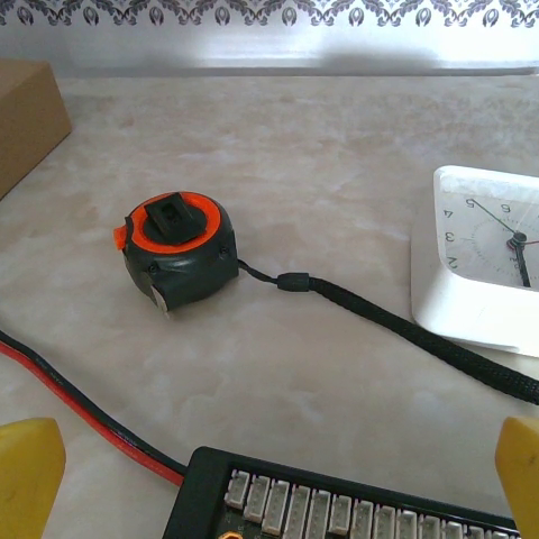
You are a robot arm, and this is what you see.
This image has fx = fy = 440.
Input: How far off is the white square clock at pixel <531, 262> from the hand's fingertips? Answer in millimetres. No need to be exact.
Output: ~158 millimetres
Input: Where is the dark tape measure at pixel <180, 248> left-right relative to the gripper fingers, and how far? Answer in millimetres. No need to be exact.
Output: 45 millimetres to the left
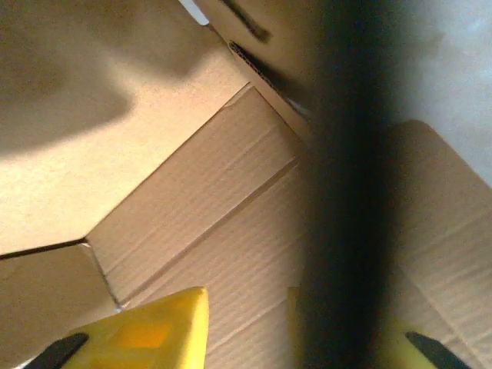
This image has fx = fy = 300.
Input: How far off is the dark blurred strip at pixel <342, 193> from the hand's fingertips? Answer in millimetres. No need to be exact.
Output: ~78 millimetres
